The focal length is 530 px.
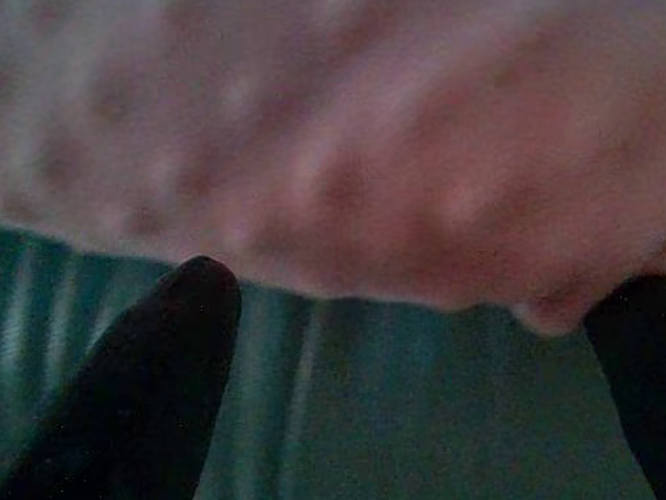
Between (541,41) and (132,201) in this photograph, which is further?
(132,201)

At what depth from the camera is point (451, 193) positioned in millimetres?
80

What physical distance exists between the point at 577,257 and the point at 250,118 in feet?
0.19

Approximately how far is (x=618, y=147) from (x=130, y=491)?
0.07 m

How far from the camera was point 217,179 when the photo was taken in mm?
96

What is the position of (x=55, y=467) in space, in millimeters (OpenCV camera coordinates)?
(-28, 22, 56)

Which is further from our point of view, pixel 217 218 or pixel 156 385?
pixel 217 218

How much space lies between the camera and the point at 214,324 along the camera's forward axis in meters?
0.09

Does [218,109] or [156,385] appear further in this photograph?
[218,109]

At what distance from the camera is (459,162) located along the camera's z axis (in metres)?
0.08

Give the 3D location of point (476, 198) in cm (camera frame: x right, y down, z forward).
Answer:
(2.1, -0.8, 7.8)

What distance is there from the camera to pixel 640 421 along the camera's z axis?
7.8 cm

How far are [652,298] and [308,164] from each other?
57mm

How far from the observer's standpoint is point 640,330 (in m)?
0.08

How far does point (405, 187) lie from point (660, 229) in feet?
0.13

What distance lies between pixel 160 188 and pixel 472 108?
0.190 ft

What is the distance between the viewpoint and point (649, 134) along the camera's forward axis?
7.0 centimetres

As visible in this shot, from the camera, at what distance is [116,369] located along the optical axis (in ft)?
0.22

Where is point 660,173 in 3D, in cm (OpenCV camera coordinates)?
(4.6, -1.1, 7.2)

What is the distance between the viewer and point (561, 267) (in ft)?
0.27
